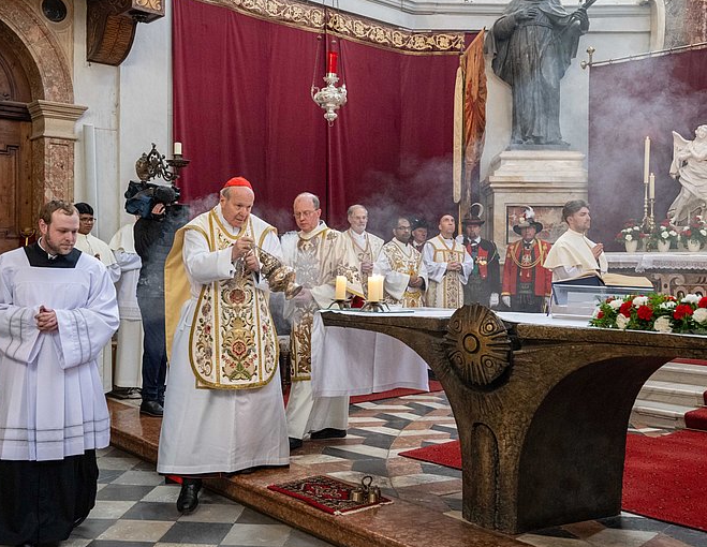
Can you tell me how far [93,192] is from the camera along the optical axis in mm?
7628

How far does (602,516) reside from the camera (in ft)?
12.5

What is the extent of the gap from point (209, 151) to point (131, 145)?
2.98 ft

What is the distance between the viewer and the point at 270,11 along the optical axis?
30.2 ft

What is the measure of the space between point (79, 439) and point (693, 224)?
7.15m

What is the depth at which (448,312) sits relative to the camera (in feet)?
13.9

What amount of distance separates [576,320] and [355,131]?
6975 mm

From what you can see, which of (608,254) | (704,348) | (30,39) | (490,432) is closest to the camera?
(704,348)

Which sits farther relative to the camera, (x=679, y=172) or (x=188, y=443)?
(x=679, y=172)

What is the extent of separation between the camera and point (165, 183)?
821 cm

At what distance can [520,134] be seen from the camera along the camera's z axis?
10.3 metres

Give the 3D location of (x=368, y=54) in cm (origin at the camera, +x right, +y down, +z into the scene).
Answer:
(19, -276, 1020)

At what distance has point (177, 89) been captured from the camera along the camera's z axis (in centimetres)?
837

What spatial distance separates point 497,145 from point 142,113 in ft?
16.0

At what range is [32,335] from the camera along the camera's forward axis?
3.66 metres

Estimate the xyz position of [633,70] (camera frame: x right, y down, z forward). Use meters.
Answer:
(3.46, -2.51, 10.01)

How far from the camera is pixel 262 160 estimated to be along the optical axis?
30.0 ft

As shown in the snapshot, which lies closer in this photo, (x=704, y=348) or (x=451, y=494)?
(x=704, y=348)

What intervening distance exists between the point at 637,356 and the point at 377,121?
25.0 feet

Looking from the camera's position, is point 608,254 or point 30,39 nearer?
point 30,39

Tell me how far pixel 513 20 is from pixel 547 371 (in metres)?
7.84

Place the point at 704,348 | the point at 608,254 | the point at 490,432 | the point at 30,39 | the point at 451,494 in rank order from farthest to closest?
the point at 608,254 > the point at 30,39 > the point at 451,494 > the point at 490,432 > the point at 704,348

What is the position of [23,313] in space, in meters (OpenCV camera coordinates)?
(-1.48, 0.18, 3.64)
